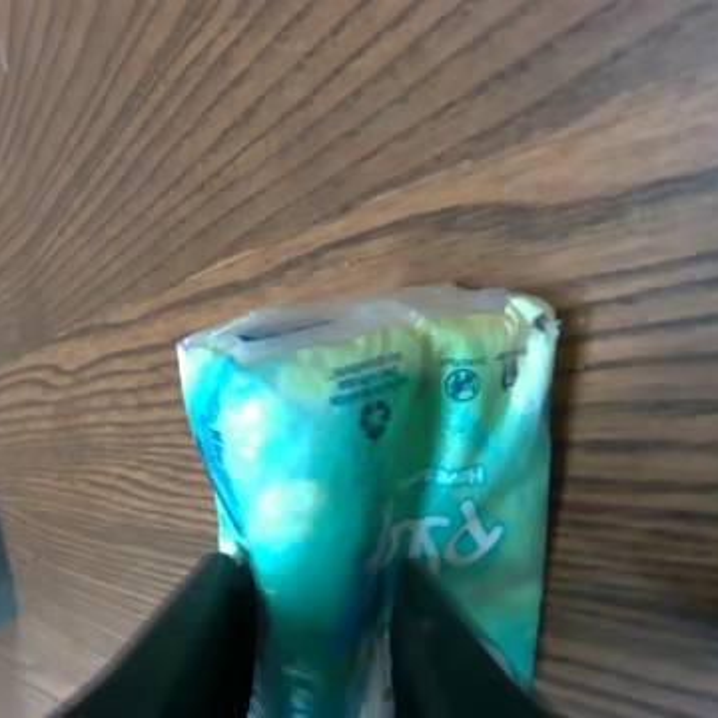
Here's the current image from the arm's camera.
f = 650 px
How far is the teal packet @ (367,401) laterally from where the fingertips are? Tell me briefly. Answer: Maybe 0.7 centimeters to the right.
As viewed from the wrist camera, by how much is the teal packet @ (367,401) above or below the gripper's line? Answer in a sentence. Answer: I'd say 3.3 centimeters up.
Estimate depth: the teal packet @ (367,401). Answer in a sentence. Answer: Its depth is about 8.0 centimeters.
